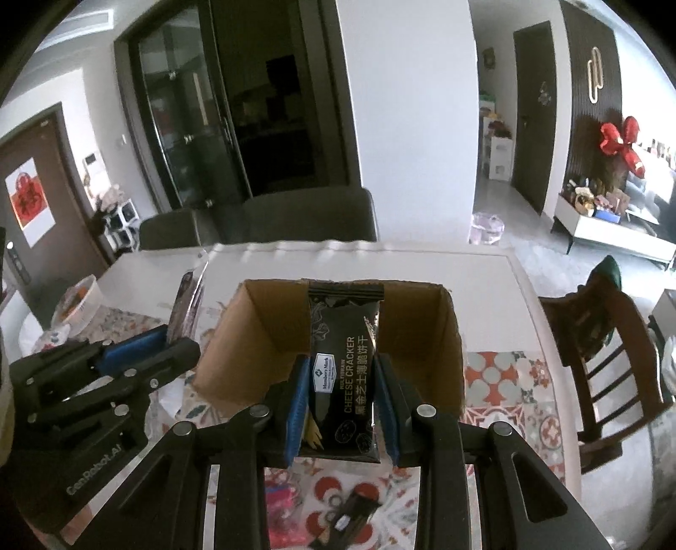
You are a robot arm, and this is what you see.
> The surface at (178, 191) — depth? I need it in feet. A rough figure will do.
5 feet.
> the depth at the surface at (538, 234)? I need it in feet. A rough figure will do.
6 feet.
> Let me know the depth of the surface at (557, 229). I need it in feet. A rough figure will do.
6 feet.
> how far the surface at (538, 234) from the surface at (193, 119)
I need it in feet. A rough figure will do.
9 feet.
